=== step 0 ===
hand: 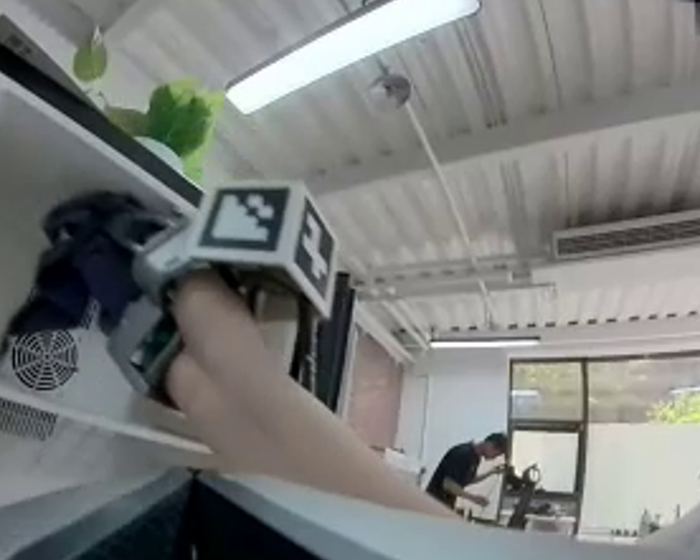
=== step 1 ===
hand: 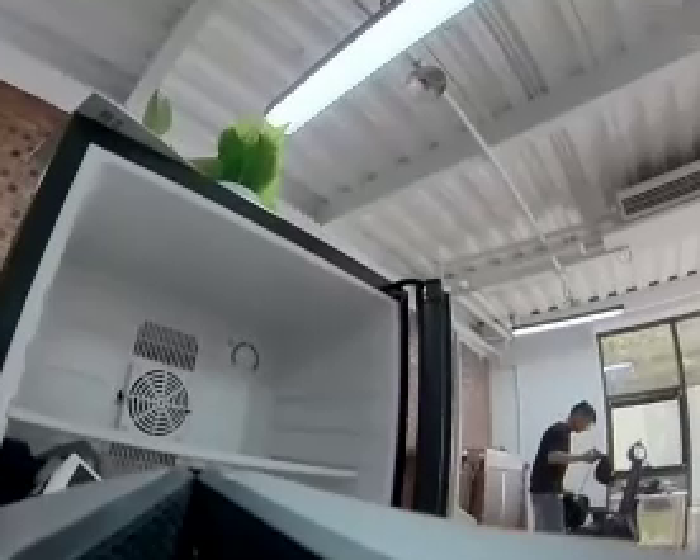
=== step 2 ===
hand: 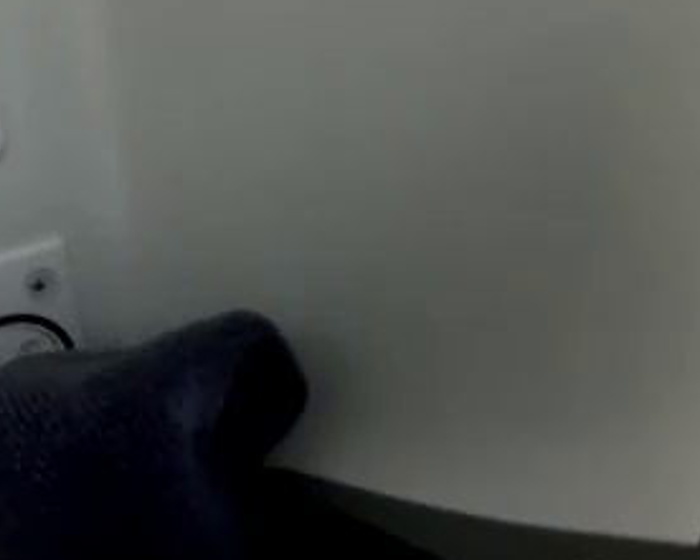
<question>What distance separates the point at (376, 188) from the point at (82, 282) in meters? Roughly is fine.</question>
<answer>0.1</answer>
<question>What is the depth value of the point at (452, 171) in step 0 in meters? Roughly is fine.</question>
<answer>2.5</answer>
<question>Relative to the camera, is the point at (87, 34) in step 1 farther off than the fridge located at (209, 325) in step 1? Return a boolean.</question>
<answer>true</answer>
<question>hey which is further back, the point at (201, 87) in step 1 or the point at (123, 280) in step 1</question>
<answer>point at (201, 87) in step 1</answer>
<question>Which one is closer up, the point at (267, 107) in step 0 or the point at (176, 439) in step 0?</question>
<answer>point at (176, 439) in step 0</answer>
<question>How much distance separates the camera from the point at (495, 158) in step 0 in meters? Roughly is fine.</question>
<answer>2.3</answer>
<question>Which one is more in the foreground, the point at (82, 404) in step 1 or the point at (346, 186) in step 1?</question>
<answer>point at (82, 404) in step 1</answer>
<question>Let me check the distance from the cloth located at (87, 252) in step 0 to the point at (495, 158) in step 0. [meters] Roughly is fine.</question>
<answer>2.4</answer>
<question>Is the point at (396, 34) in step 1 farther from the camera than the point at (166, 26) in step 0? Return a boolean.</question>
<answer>false</answer>
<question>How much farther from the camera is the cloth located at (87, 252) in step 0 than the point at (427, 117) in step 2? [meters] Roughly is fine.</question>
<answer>0.2</answer>
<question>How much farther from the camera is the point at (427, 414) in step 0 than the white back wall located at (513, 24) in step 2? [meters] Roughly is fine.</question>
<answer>4.6</answer>
